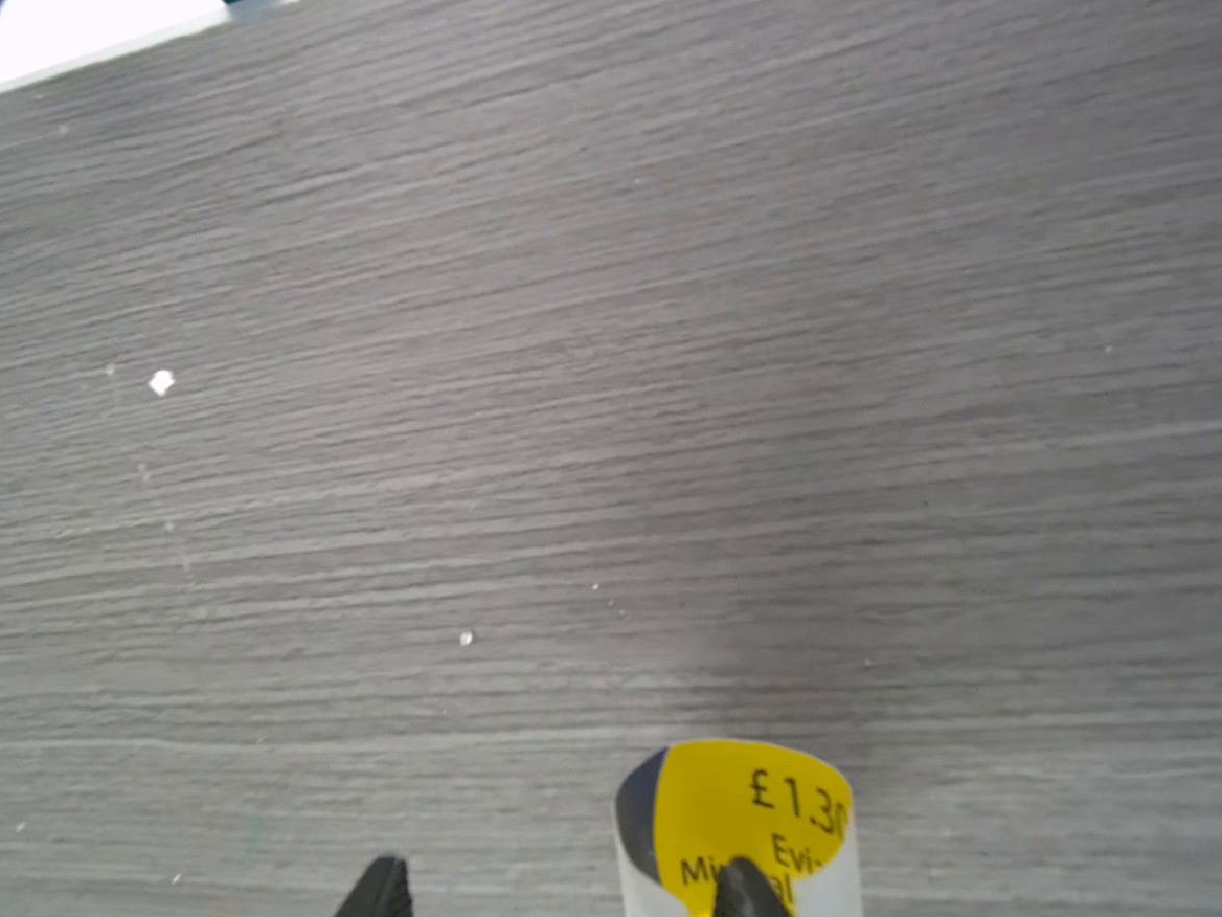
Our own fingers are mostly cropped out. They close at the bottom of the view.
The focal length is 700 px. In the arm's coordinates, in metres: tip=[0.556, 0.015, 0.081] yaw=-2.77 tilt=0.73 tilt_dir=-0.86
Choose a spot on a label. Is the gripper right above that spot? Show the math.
Label: pixel (748, 835)
Spot straight below the gripper: (656, 803)
Offset right in the picture ≈ 0.023 m
Offset up in the picture ≈ 0.006 m (as if seen from straight overhead; perspective puts the point's pixel below the landing spot)
Picture right, in the arm's axes = (cos(yaw), sin(yaw)) = (cos(-2.77), sin(-2.77)) = (-0.932, -0.363)
Picture up, in the arm's axes = (-sin(yaw), cos(yaw)) = (0.363, -0.932)
Move = offset right * picture right + offset up * picture up = 0.023 * (-0.932, -0.363) + 0.006 * (0.363, -0.932) = (-0.019, -0.014) m
Goal = tip + move = (0.556, 0.015) + (-0.019, -0.014) = (0.537, 0.001) m
Length of the move = sqrt((-0.019)^2 + (-0.014)^2) = 0.024 m
Lined up (within 0.02 m)? 0.024 >= 0.02, so no
